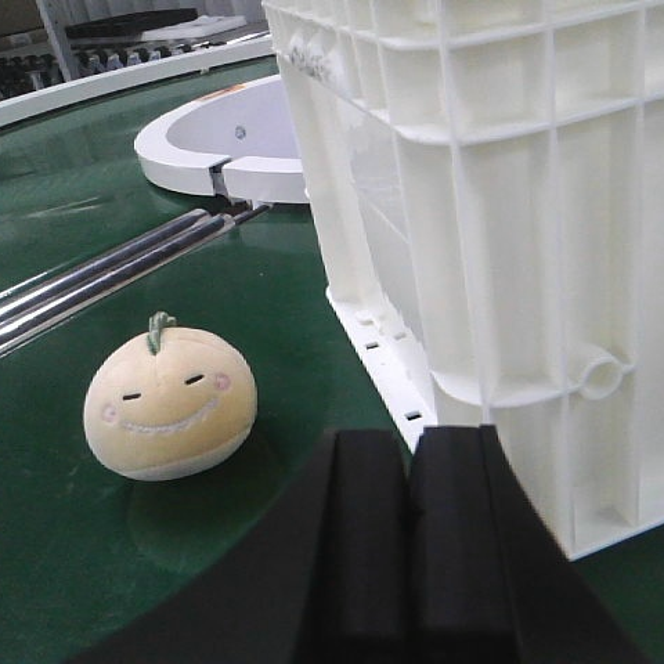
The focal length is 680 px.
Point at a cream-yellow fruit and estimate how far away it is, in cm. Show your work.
Pixel: (172, 397)
Edges: (114, 351), (223, 460)
Span in the image = √((223 - 114)² + (460 - 351)²) = 154 px
True span ≈ 7.5 cm
Distance = focal length · true span / span in the image = 680 · 7.5 / 154 = 33.1 cm
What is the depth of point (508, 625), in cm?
6.9
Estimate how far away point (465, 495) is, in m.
0.092
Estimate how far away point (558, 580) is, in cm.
7.5
